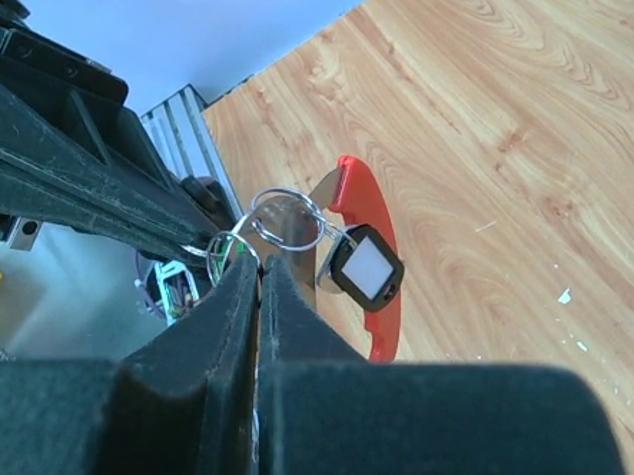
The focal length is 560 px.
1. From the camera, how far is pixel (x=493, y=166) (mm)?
About 555 millimetres from the camera.
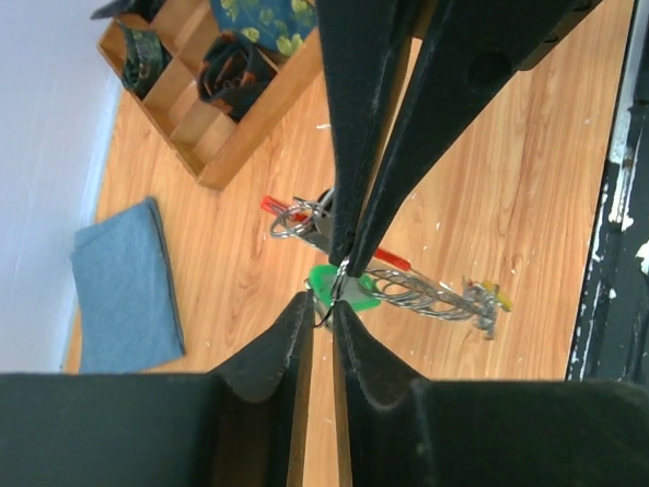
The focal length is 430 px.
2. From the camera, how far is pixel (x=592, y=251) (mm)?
About 381 millimetres from the camera.
